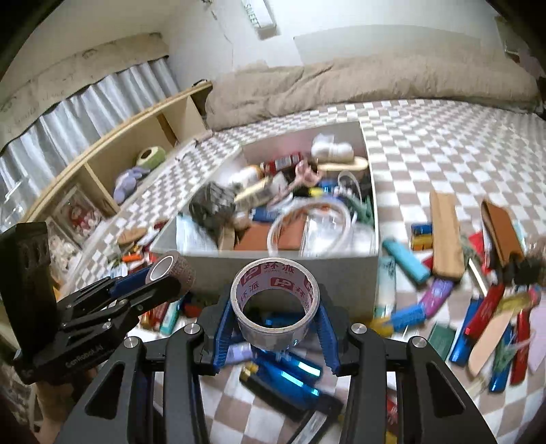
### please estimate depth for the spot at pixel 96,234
587 mm

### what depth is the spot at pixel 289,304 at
215 mm

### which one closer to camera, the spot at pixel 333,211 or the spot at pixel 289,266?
the spot at pixel 289,266

